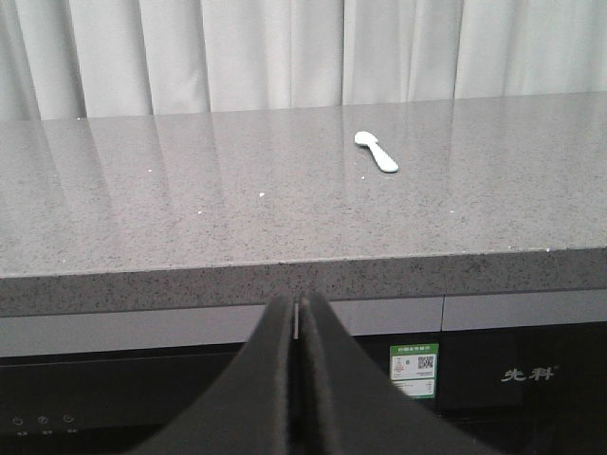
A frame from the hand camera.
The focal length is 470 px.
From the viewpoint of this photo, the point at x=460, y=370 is 45.5 centimetres away.
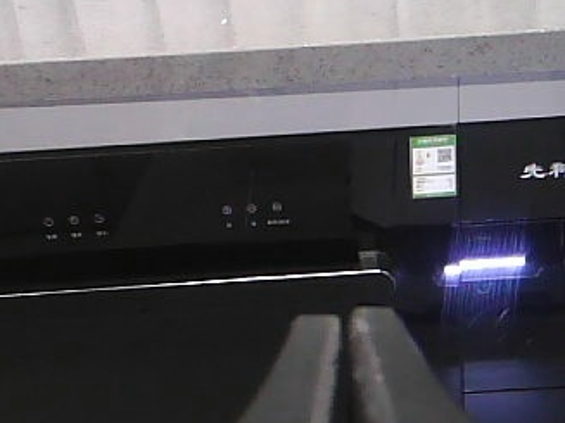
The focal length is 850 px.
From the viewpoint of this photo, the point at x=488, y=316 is 90.6 centimetres away.
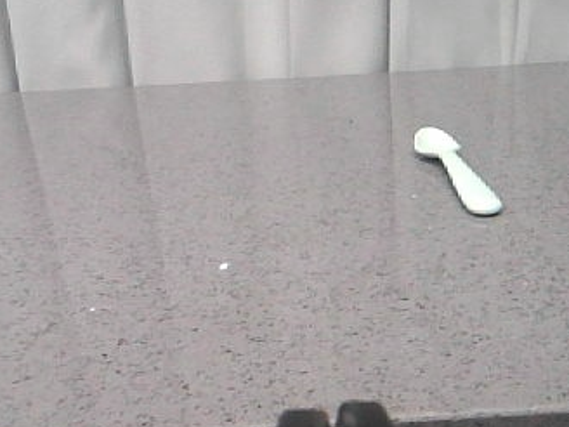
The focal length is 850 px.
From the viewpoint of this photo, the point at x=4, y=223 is 56.8 centimetres away.
